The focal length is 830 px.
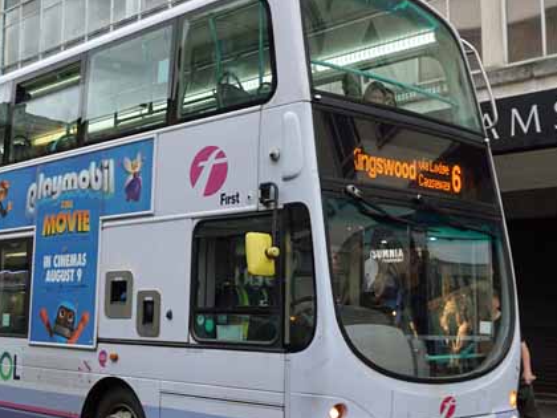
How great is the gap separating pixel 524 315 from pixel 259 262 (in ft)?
35.3

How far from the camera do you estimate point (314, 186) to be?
598cm

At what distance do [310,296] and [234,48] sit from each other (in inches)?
90.4

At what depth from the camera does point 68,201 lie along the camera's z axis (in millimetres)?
8194

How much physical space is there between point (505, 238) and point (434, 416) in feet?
6.28

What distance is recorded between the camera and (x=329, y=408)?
18.7ft

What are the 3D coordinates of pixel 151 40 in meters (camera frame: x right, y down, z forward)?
(-1.19, -1.58, 7.78)

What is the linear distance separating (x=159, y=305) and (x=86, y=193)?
5.28 feet

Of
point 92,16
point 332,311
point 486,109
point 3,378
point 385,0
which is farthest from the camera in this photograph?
point 92,16

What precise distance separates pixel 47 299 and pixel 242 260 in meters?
2.81

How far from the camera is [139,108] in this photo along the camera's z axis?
7.70 m

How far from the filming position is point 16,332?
28.5 ft

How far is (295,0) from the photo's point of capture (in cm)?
647

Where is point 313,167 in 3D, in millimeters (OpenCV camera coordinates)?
(250, -294, 6011)

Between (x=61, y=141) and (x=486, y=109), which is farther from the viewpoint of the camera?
(x=486, y=109)

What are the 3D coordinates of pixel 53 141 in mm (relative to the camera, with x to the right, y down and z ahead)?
(-2365, -713, 8618)

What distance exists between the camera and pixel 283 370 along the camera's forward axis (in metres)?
5.97

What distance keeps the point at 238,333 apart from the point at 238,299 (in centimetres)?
27

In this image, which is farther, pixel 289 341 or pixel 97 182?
pixel 97 182

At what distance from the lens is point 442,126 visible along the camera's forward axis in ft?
23.2

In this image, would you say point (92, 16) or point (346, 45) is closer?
point (346, 45)

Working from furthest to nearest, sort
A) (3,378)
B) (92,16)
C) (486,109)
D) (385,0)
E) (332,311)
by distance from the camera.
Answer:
(92,16)
(486,109)
(3,378)
(385,0)
(332,311)

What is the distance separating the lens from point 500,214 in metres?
7.34
